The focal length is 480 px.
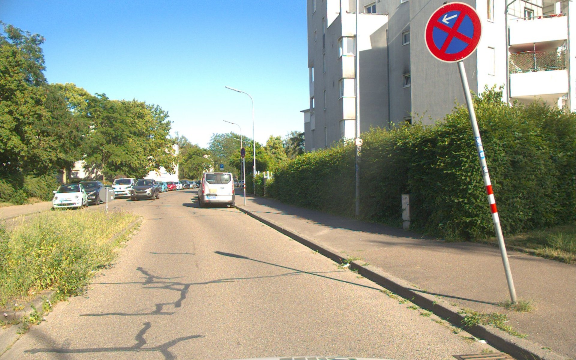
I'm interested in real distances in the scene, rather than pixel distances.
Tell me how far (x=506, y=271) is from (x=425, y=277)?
120cm

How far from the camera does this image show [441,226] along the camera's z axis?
11.0 m

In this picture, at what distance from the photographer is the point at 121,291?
22.2 feet

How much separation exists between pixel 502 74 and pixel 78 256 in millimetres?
25398

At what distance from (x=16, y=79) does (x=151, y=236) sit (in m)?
21.4

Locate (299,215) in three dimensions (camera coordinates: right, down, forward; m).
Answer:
(0.27, 1.41, 18.49)

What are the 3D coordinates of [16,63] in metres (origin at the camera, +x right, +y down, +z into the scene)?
(-16.06, -6.29, 28.11)

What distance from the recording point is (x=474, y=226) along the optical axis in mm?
9987

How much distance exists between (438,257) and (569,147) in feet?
17.7

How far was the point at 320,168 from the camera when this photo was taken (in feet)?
69.0

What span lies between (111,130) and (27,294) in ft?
205

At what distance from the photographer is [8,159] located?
31731 mm

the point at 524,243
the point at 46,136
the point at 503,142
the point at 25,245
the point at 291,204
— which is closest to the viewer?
the point at 25,245

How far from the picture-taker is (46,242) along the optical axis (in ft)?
22.4

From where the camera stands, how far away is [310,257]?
31.7 feet

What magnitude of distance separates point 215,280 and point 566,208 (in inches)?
326

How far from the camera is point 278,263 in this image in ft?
29.2

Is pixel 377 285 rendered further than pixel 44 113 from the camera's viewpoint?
No

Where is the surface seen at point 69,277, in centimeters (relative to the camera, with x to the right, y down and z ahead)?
(-304, 131, 659)

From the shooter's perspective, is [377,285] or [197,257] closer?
[377,285]

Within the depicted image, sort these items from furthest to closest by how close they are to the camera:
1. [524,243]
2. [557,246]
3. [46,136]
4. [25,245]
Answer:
[46,136] > [524,243] > [557,246] > [25,245]

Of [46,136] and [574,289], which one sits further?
[46,136]

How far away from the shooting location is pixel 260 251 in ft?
34.3
